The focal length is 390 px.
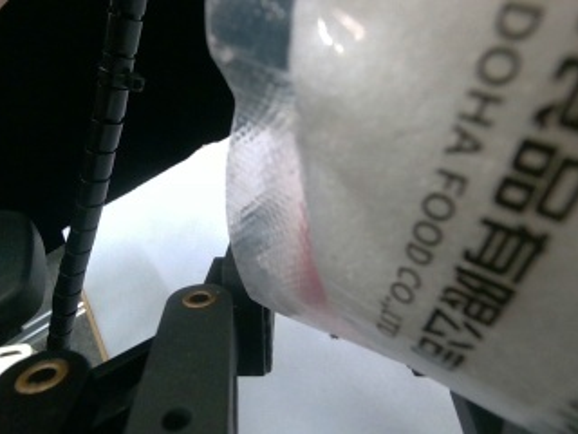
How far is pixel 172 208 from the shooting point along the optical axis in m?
0.307

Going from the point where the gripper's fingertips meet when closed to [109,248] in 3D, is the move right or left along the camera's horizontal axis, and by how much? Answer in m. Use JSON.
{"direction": "left", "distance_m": 0.144}

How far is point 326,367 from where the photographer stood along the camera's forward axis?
204 mm

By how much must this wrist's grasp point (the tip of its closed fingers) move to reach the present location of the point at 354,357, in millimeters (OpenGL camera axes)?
(24, -67, -92)

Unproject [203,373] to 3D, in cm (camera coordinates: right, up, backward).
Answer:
(-1.3, -2.4, -6.1)

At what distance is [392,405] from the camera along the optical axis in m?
0.185

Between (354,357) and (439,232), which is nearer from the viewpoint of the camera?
(439,232)

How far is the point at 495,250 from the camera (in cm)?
4.8

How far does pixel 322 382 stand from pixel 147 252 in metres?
0.157

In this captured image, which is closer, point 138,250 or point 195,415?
point 195,415

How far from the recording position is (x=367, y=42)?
1.94 inches

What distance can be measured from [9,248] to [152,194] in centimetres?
13.9

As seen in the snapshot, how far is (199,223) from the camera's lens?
11.47 inches

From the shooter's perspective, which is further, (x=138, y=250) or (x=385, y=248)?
(x=138, y=250)

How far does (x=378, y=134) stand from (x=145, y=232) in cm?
27.4

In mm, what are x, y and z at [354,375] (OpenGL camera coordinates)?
(34, -80, -198)

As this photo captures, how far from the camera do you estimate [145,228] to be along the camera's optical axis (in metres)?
0.299

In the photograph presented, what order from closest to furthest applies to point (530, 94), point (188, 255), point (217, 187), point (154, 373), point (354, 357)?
1. point (530, 94)
2. point (154, 373)
3. point (354, 357)
4. point (188, 255)
5. point (217, 187)

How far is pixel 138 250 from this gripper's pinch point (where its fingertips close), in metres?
0.213

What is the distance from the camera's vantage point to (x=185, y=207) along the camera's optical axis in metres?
0.305

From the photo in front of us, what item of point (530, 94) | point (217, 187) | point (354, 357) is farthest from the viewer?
point (217, 187)

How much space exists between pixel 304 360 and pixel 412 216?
17.5 centimetres

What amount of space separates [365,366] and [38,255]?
171mm

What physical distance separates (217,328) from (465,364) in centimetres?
4.2

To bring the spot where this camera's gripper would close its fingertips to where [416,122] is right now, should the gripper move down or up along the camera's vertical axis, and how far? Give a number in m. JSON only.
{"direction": "up", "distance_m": 0.018}

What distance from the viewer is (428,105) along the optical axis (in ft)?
0.153

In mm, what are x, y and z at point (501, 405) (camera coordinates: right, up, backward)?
(32, -28, -58)
